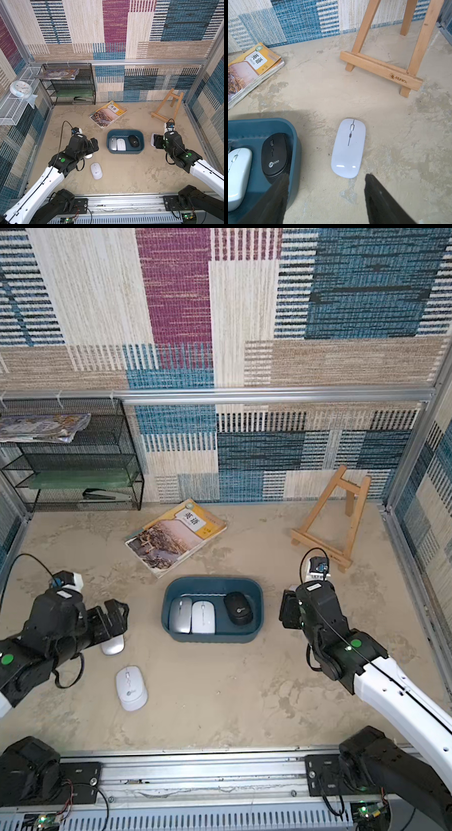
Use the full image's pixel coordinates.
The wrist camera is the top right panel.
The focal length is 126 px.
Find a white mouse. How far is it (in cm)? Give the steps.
Location: (348, 148)
Opposite edges: (334, 145), (363, 151)
Apparent span = √((363 − 334)² + (151 − 145)²) = 30 px
Physical span ≈ 5.7 cm
Distance = focal length × physical span ÷ apparent span = 126 × 5.7 ÷ 30 = 23.9 cm
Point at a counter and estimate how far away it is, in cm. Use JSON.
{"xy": [421, 145], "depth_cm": 24.9}
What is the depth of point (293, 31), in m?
0.478
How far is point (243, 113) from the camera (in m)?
0.363
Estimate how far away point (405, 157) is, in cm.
24.4
